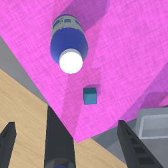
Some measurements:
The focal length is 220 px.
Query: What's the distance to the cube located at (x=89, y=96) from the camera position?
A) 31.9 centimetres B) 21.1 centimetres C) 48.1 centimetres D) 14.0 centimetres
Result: C
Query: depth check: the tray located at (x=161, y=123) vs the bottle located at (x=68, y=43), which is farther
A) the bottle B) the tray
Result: B
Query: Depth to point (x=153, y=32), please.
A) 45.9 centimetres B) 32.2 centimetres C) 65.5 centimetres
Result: A
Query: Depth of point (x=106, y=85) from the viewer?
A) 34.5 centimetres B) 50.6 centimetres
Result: B
